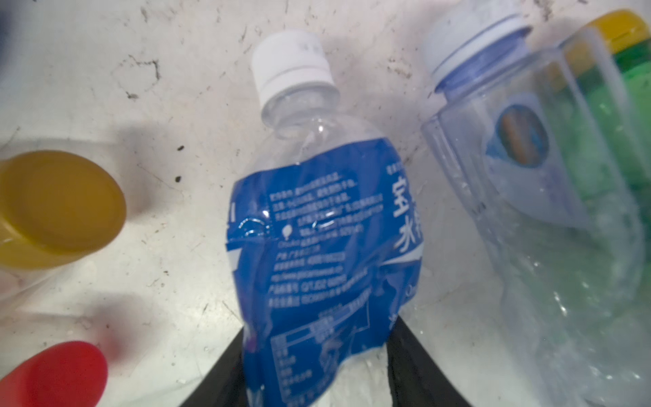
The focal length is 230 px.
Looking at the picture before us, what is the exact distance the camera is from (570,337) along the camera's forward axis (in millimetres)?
74

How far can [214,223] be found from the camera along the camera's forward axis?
11.7 centimetres

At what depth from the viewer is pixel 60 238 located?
7.8 cm

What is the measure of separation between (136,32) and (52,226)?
3.92 inches

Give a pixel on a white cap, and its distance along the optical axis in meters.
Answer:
(477, 39), 0.077 meters

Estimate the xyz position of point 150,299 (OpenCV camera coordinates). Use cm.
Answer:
(-8.8, 4.9, 11.7)

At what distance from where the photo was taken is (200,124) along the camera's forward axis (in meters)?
0.118

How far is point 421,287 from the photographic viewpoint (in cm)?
11.6

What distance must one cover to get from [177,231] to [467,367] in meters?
0.161

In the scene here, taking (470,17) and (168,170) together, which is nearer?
(470,17)

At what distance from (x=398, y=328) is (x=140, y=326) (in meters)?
0.127

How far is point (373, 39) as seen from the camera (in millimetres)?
118

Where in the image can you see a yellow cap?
(621, 31)

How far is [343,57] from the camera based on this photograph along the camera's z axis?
11.8 cm

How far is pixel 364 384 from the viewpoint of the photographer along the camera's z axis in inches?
4.58

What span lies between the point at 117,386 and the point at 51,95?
0.476 feet

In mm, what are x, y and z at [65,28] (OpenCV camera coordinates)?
(-134, -82, 119)

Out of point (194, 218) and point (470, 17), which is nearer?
point (470, 17)
